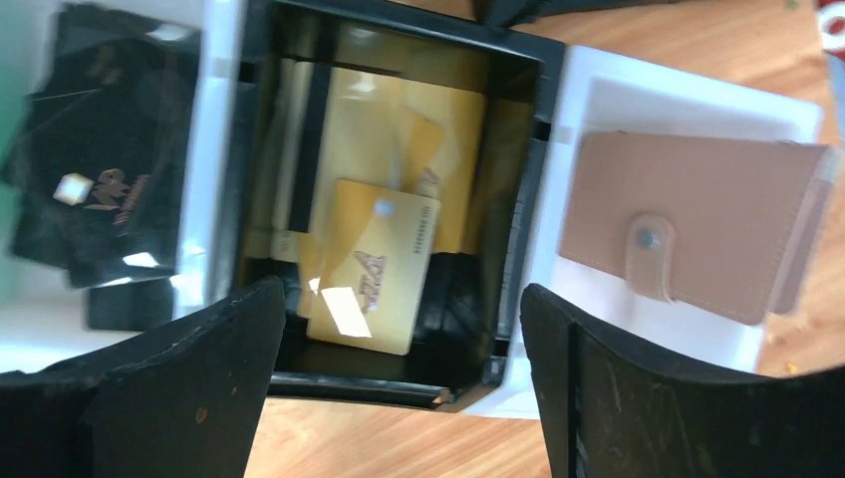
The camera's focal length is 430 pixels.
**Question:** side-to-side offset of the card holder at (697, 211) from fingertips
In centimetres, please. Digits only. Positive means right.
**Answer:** +13.0

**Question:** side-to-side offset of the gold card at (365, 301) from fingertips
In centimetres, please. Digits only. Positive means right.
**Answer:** -2.2

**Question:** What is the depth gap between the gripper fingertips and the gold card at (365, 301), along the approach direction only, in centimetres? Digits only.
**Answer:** 3.5

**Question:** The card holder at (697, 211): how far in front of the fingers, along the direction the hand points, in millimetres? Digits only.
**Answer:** 49

